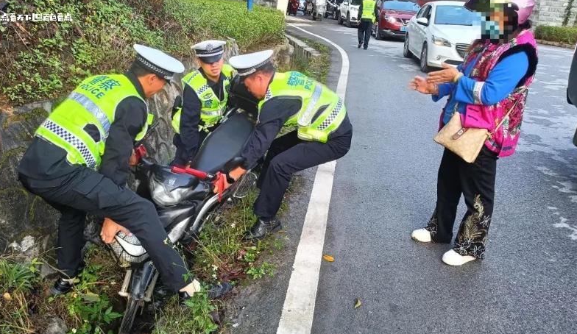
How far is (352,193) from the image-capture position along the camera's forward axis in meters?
4.14

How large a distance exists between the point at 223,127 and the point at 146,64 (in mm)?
951

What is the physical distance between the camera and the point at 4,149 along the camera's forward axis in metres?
2.74

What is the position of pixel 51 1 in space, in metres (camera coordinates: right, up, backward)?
(-2.06, 1.45, -3.85)

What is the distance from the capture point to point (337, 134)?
3396mm

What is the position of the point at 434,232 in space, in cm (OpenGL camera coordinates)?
(111, -50, -337)

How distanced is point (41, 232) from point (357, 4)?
22360 mm

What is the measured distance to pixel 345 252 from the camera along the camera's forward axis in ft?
10.4

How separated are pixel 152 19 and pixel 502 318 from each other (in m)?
4.78

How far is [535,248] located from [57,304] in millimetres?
3341

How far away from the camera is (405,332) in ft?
8.02

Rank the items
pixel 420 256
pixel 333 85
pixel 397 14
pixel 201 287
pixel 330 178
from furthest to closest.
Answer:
pixel 397 14, pixel 333 85, pixel 330 178, pixel 420 256, pixel 201 287

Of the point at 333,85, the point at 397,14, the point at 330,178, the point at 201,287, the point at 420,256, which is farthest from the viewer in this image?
the point at 397,14

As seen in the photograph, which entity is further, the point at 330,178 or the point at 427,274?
the point at 330,178

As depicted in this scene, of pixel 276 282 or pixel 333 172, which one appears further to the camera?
pixel 333 172

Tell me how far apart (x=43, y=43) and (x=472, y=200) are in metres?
3.50

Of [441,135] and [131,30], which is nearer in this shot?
[441,135]

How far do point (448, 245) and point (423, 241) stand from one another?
0.19 metres

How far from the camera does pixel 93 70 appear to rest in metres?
3.81

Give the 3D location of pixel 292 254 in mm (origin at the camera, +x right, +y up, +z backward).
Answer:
(28, -618, -3105)

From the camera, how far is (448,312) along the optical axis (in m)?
2.62

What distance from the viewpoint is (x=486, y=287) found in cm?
288

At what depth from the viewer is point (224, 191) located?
3010 millimetres
